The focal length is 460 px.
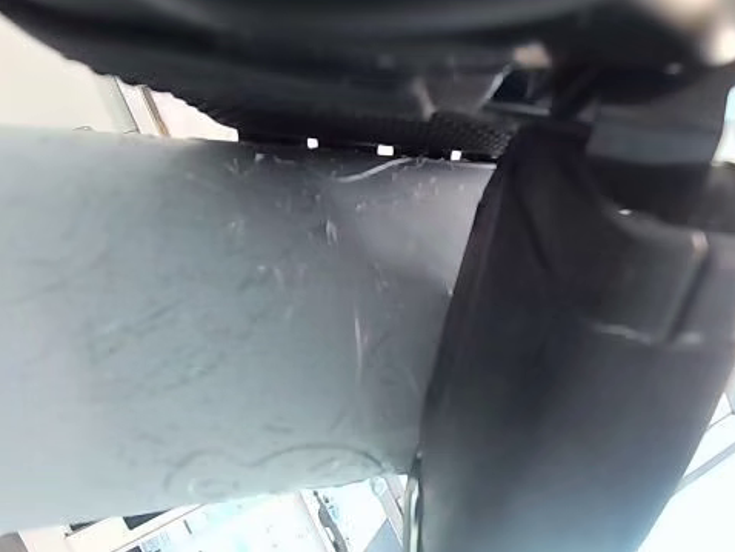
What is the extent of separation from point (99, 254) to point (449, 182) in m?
0.060

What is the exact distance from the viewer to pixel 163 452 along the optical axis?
0.258 ft

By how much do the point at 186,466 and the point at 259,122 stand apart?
0.057 meters

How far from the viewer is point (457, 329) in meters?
0.071

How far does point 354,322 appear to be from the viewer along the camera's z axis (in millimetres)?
82

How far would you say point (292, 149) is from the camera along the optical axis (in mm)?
88

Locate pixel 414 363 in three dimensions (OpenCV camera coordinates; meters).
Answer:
(0.008, 0.015, 0.081)

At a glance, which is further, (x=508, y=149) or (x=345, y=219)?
(x=345, y=219)

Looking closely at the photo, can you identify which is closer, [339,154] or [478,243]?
[478,243]

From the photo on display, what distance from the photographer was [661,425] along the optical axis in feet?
0.196

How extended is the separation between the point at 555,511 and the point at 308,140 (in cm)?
7.5

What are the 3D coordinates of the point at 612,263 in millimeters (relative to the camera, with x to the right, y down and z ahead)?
(28, -1, 50)

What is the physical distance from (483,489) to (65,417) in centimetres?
6.4

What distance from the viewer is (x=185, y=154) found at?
0.085 metres

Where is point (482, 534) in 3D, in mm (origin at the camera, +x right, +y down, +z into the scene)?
(18, 41, 73)

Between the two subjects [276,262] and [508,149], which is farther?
[276,262]

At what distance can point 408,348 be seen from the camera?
0.082 meters

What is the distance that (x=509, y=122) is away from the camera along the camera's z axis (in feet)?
0.209

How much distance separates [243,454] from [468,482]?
36 mm

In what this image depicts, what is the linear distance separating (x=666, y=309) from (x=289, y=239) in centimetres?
5.9

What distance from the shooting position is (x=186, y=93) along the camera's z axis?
0.066 meters
